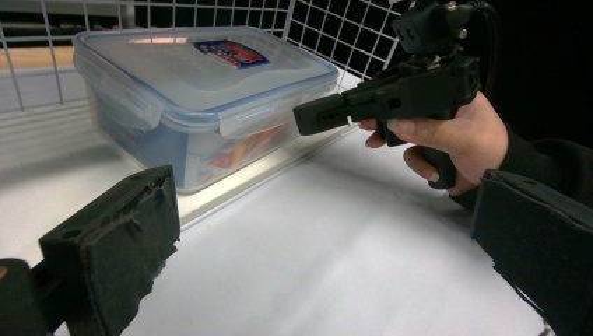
Does the camera see point <197, 56> from a shorter distance than the container at pixel <203, 98>? Reply YES or NO.
Answer:
NO
How far is point <217, 255> from me, looking through this camera?
Answer:
Roughly 195mm from the viewpoint.
distance camera point <217, 278>
Answer:
The depth is 183mm.
What's the camera's distance to point <518, 217>?
Answer:
It's 73mm away.
